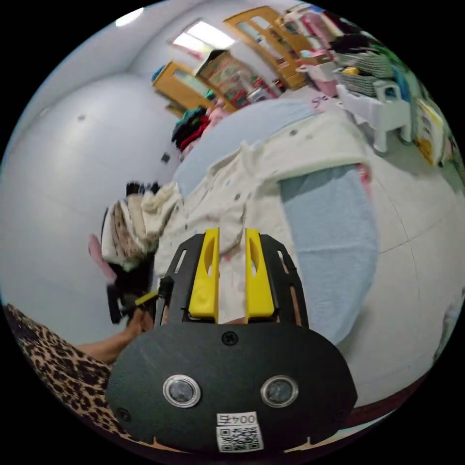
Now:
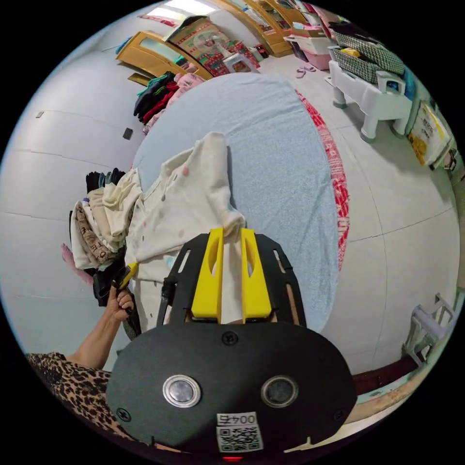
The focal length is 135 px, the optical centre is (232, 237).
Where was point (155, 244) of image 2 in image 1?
[195, 230]
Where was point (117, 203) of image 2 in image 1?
[156, 207]
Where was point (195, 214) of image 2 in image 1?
[240, 192]
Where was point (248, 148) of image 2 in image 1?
[281, 144]
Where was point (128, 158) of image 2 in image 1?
[166, 179]
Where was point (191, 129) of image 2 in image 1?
[231, 143]
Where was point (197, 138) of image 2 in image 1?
[238, 147]
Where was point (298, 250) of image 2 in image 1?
[332, 194]
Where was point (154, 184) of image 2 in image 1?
[197, 187]
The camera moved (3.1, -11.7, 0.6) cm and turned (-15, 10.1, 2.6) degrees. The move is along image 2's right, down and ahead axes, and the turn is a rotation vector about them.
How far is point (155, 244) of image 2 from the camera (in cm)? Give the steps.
In image 1: (195, 230)
Lens distortion: too large to triangulate
Estimated depth ≈ 30.3 cm
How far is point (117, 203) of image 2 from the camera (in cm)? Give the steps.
In image 1: (156, 207)
Lens distortion: too large to triangulate
Estimated depth ≈ 46.6 cm
